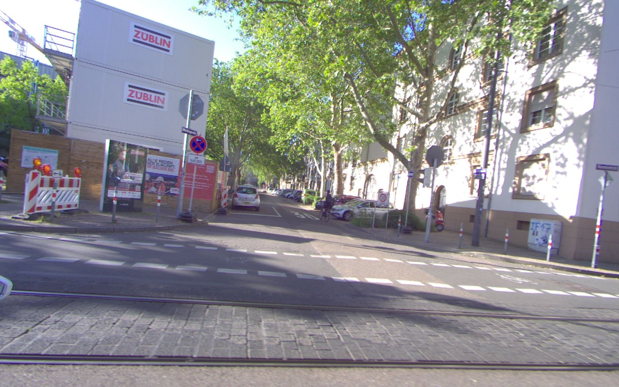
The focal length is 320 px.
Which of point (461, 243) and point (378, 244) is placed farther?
point (461, 243)

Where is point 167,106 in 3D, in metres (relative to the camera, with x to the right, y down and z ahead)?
(-7.47, -4.75, 16.52)

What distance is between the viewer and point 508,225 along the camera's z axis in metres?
16.0

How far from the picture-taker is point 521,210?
15.3 m

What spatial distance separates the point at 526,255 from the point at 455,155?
10.1 m

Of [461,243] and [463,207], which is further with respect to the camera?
[463,207]

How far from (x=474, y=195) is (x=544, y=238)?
17.4ft

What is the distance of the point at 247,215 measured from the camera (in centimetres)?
1654

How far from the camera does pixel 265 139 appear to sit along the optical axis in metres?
61.5

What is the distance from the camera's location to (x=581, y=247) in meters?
12.6

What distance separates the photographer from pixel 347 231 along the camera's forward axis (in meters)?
14.8

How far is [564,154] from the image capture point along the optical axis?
13516 mm

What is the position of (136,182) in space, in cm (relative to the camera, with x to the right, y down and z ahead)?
(-630, -68, 1150)

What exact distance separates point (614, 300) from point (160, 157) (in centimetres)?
1637

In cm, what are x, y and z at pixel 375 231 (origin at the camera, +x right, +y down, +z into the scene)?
(309, 135, 1521)

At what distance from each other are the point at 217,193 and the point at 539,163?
16.2 meters

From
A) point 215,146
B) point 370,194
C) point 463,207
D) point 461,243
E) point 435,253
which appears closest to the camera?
point 435,253

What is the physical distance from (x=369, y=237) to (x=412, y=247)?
2005mm

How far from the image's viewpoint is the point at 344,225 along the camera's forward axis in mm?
17655

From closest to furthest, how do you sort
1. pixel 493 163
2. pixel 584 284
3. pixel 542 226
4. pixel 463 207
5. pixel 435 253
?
pixel 584 284 → pixel 435 253 → pixel 542 226 → pixel 493 163 → pixel 463 207

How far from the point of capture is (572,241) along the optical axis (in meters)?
12.8

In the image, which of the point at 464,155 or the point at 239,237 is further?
the point at 464,155

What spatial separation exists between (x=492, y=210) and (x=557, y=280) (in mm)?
9296
